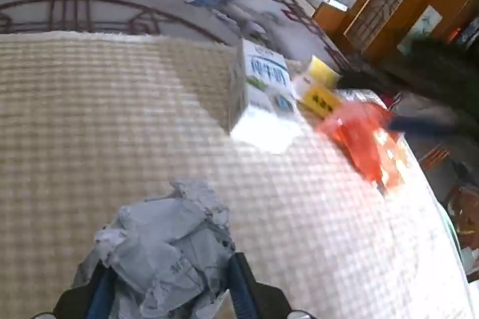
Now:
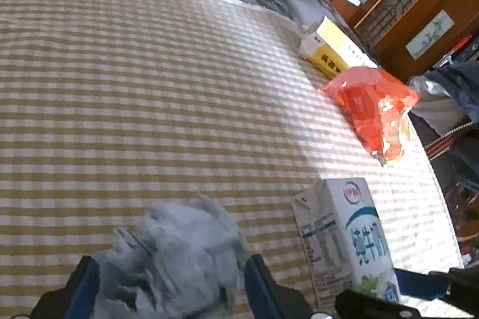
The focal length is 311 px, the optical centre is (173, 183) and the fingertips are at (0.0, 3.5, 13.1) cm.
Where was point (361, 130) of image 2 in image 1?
[359, 163]
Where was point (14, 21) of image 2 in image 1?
out of view
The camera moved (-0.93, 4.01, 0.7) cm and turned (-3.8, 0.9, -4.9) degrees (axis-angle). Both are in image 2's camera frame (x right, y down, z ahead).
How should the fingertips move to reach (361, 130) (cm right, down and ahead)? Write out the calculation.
Same point in image 1: (359, 163)
Lens distortion: too large to triangulate
Depth by eye ~ 27.1 cm
Right of the camera ~ 19.1 cm
Down from the camera ~ -5.3 cm
Offset = (right, down, depth) - fingertips = (19.1, -5.3, 27.1) - (0.0, 3.5, 13.1) = (19.1, -8.8, 14.0) cm
If I closed now, would that point be between the fingertips? no
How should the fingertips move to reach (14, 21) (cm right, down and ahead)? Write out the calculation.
Same point in image 1: out of view, so can't triangulate
Depth by eye ~ 19.5 cm
Right of the camera ~ -12.3 cm
Down from the camera ~ -12.6 cm
Offset = (right, down, depth) - fingertips = (-12.3, -12.6, 19.5) - (0.0, 3.5, 13.1) = (-12.3, -16.1, 6.4) cm
If I closed now, would that point be between the fingertips? no
